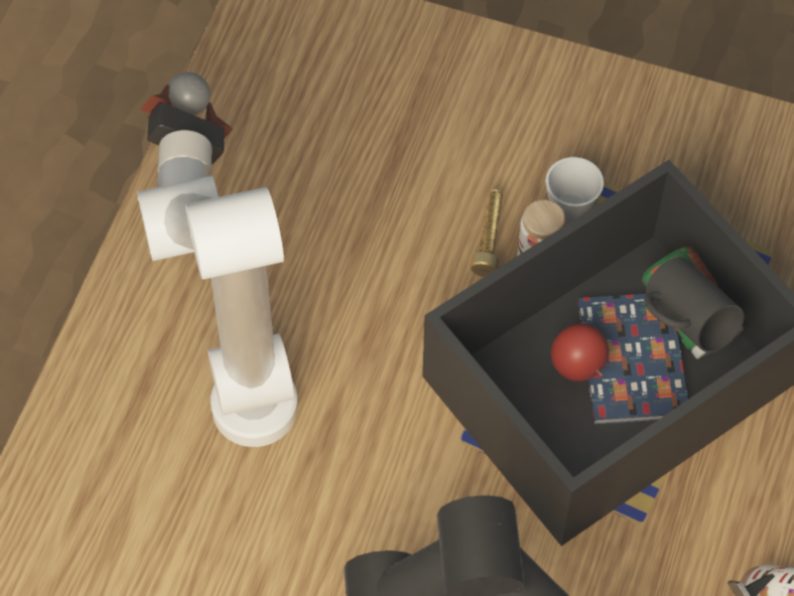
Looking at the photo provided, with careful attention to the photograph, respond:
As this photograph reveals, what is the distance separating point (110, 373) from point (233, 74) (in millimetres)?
507

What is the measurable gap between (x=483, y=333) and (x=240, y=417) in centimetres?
34.0

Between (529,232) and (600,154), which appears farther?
(600,154)

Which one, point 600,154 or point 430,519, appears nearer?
point 430,519

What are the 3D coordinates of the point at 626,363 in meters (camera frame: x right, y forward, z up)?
(0.305, 2.784, -0.086)

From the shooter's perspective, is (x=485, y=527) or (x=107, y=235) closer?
(x=485, y=527)

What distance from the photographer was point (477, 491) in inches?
106.82

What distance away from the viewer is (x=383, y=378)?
279.2 centimetres

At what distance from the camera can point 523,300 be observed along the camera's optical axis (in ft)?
9.102

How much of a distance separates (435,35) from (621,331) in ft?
1.832

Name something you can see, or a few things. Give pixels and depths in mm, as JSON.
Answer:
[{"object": "mug", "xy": [693, 305], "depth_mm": 2641}, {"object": "ball", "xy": [189, 92], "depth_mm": 2645}]

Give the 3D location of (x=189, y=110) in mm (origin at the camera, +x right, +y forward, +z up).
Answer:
(-264, 2657, 237)

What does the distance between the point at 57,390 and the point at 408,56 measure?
71.9 cm

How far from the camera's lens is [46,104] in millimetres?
4036

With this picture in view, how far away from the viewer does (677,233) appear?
282.6 cm

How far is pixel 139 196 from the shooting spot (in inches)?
99.42

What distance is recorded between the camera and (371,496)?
8.888 ft

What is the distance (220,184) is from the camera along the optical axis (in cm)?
294.0
